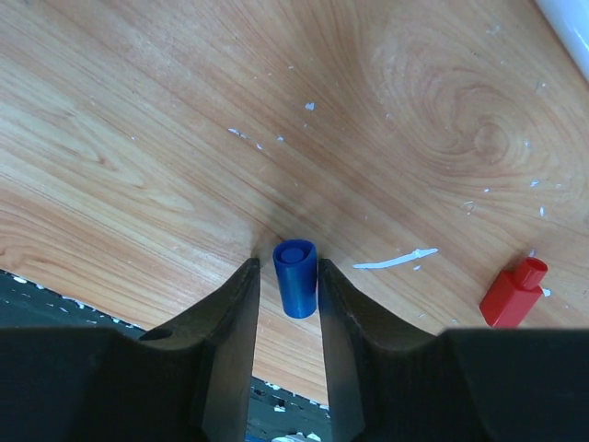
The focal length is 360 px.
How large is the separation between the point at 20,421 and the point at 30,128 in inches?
4.71

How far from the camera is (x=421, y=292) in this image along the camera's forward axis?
15.8 centimetres

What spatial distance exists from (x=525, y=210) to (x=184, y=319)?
125mm

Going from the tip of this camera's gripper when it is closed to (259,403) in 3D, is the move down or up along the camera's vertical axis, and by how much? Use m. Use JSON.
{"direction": "down", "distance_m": 0.094}

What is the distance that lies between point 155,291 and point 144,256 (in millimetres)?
21

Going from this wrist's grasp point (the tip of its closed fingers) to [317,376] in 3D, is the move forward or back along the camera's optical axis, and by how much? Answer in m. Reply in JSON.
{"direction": "forward", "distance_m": 0.050}

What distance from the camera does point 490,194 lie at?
0.129 meters

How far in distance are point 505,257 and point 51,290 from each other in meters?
0.201

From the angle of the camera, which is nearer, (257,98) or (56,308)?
(257,98)

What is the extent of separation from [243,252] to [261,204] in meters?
0.025

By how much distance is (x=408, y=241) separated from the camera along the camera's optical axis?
0.142m

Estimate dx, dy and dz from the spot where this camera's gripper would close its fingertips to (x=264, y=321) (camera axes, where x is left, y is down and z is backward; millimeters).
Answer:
(7, 30, -24)

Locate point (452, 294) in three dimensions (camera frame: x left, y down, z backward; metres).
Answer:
(-0.071, 0.034, -0.159)

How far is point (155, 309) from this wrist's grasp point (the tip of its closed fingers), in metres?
0.067

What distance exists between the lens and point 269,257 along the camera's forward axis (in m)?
0.149

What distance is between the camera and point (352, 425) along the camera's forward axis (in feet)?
0.247

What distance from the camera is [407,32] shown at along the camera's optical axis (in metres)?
0.099

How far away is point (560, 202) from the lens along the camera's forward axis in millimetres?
130

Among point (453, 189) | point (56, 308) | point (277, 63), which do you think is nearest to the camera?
point (277, 63)

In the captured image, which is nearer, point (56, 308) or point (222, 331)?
point (222, 331)

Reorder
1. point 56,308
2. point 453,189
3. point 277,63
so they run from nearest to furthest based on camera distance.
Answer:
point 277,63, point 453,189, point 56,308

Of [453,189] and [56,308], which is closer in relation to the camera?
[453,189]

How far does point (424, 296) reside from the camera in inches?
6.30

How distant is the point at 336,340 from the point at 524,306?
0.097m

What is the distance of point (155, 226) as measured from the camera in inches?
5.55

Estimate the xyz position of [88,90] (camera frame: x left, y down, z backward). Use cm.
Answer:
(6.3, -4.0, -11.1)

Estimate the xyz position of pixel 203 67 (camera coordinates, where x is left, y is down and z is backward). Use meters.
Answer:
(0.026, -0.045, -0.106)
